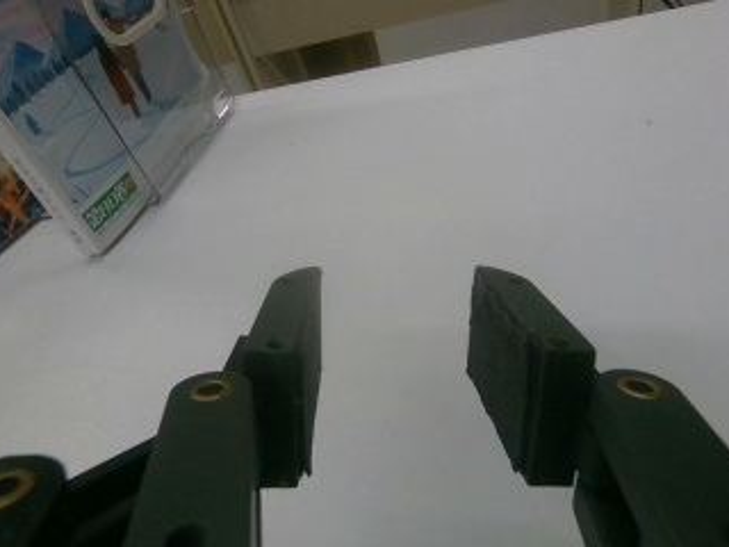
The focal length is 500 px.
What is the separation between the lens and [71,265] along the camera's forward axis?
0.316 meters

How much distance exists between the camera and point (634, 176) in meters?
0.233

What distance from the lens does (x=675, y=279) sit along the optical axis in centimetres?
18.8

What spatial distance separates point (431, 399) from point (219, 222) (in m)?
0.185

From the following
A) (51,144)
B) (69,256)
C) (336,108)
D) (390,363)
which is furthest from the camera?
(336,108)

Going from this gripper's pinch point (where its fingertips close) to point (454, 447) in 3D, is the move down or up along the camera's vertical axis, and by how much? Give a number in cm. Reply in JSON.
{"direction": "down", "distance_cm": 5.1}

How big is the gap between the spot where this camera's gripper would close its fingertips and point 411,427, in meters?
0.079

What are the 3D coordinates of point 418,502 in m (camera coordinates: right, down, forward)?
(0.017, 0.072, 0.156)

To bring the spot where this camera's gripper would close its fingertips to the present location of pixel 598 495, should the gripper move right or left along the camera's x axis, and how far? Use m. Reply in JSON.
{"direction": "right", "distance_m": 0.026}

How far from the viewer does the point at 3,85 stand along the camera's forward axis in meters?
0.250

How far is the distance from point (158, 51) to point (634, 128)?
12.15 inches

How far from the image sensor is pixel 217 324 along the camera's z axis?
0.239 meters

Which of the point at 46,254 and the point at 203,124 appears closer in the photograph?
the point at 46,254

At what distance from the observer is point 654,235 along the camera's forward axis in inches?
8.09

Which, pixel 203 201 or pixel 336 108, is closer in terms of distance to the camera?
pixel 203 201

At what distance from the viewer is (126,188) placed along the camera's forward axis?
32.4cm

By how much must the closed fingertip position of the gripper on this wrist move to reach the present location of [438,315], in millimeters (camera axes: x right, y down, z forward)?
(24, 11, 94)

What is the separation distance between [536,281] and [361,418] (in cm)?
9.0

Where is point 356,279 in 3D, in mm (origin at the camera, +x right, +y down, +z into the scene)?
(-4, 3, 235)

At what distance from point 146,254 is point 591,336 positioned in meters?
0.250

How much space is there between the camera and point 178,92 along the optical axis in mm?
364

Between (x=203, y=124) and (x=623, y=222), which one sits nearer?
(x=623, y=222)

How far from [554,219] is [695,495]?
0.623ft

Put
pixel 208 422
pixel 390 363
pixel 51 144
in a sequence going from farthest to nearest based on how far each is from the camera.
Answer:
pixel 51 144 > pixel 390 363 > pixel 208 422

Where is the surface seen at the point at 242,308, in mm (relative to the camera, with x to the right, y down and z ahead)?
(-60, 17, 242)

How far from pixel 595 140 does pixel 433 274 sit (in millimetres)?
120

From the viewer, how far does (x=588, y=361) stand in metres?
0.071
